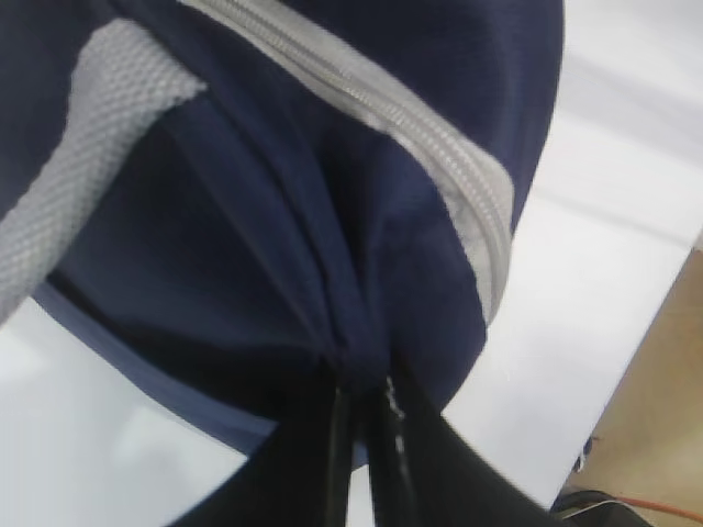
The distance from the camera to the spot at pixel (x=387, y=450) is 8.2 cm.
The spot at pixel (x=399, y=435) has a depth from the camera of 8.2 cm.
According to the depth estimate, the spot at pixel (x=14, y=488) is 21.6 cm from the camera.
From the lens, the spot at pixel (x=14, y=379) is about 23.5 cm away.
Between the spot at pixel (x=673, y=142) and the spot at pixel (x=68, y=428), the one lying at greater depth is the spot at pixel (x=673, y=142).
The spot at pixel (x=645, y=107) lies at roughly 32.2 cm from the camera.
